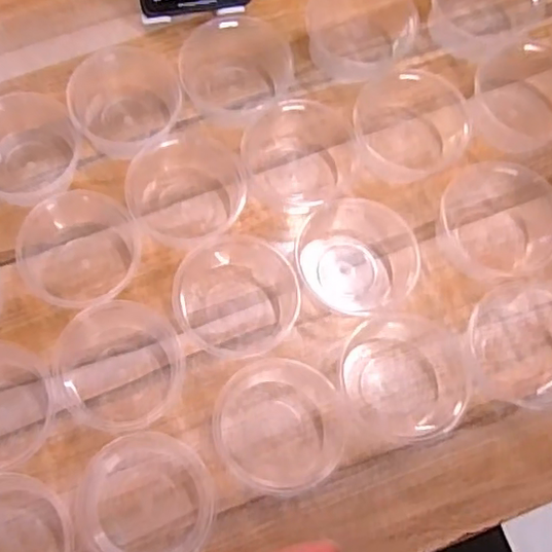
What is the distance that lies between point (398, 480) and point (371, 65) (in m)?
0.267

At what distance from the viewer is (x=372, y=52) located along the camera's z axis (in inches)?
17.62

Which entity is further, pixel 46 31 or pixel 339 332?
pixel 46 31

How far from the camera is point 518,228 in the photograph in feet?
1.372

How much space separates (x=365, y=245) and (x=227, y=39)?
16.7cm

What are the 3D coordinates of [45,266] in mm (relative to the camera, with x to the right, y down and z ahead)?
(-142, -5, 362)

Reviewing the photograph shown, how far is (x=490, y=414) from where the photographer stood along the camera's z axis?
370 mm

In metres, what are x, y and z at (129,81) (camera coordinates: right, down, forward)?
(-0.100, -0.126, 0.410)

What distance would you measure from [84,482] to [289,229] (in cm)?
19.2

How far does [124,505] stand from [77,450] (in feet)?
0.134

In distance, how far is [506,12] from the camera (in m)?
0.474

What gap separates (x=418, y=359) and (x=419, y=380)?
0.013m

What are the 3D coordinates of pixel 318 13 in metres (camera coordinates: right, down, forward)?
(0.023, -0.173, 0.442)

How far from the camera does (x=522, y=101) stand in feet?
1.487

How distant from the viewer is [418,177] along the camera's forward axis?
0.421 meters

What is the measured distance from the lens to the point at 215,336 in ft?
1.181

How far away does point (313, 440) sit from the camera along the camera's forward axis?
349mm

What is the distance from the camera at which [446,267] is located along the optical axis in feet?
1.315

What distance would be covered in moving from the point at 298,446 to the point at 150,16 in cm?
29.7
